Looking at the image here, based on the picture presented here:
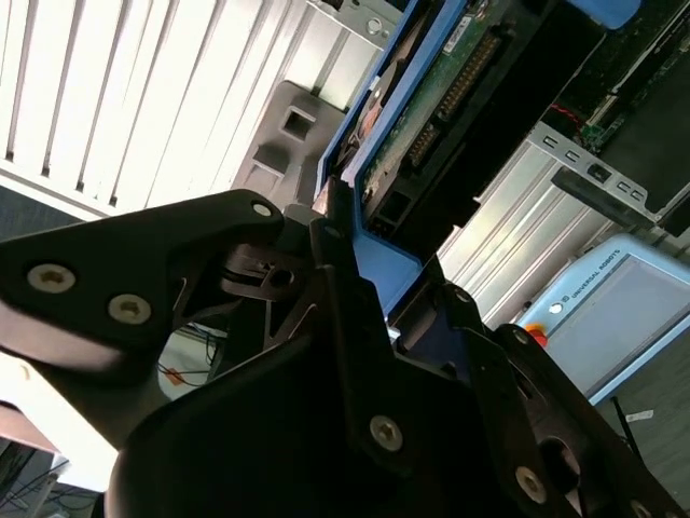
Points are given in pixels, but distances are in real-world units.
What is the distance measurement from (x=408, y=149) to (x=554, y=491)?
9.2 centimetres

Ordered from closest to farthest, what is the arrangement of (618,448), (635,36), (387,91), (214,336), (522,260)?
(618,448), (387,91), (635,36), (522,260), (214,336)

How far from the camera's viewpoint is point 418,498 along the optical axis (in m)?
0.065

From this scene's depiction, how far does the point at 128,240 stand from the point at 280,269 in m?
0.038

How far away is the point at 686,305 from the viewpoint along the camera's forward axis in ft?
1.868

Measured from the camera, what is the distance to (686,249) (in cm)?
55.8

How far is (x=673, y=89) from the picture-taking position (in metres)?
0.411

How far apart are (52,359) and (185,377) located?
1.685 metres

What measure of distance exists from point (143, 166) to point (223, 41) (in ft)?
0.562

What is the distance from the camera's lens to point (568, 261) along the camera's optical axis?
56.4 centimetres

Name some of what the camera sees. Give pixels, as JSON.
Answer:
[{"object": "disk", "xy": [375, 106]}]

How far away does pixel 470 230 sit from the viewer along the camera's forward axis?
21.25 inches

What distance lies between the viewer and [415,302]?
134 mm

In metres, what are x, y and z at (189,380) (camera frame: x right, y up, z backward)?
(-0.584, -0.468, -1.606)

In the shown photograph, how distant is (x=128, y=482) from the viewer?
0.170 ft

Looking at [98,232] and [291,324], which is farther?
[291,324]

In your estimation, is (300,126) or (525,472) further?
(300,126)

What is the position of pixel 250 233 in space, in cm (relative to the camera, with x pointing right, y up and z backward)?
(-2.2, 0.5, -10.1)
